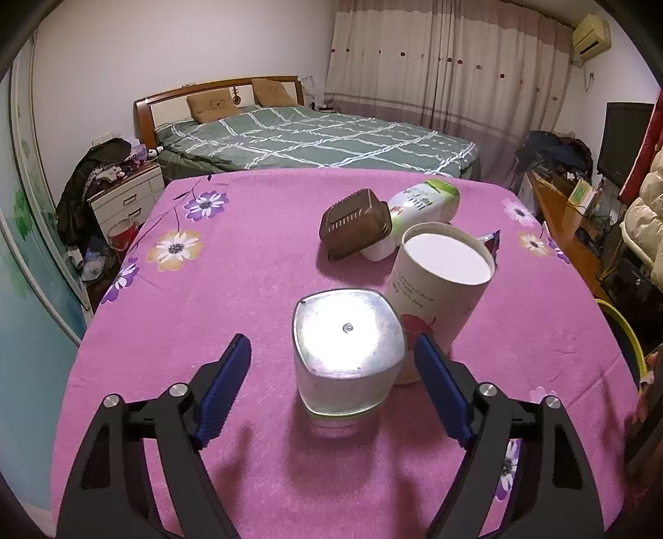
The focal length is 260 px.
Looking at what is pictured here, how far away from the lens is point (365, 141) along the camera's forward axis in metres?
1.352

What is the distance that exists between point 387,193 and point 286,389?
285 millimetres

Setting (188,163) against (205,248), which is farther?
(188,163)

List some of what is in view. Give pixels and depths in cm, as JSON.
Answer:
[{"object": "foil lid", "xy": [348, 353], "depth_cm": 9.5}, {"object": "white paper tube", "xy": [439, 290], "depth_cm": 10.9}, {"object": "pink table", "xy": [206, 311], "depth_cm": 19.0}, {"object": "brown plastic box", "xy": [356, 224], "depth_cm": 21.4}, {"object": "nightstand", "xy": [128, 199], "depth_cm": 126.8}, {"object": "green quilt", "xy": [314, 137], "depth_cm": 139.5}]

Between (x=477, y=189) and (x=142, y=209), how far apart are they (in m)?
1.901

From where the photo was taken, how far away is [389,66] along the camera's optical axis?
222.3 centimetres

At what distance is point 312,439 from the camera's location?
0.404ft

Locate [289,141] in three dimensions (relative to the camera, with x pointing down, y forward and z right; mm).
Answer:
(-755, 1299, -225)

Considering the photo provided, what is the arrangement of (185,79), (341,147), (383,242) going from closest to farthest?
(383,242) < (341,147) < (185,79)

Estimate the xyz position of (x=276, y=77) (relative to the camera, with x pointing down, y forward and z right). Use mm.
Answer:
(-2128, 2114, -564)

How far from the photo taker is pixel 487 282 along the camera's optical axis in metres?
0.106

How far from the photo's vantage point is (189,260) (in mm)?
235

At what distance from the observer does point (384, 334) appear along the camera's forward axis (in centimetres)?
10.1

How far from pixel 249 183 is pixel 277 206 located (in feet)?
0.252

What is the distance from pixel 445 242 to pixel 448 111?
119.36 inches

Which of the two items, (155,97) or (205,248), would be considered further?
(155,97)

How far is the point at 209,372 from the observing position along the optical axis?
77 millimetres

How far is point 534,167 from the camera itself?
57.14 inches
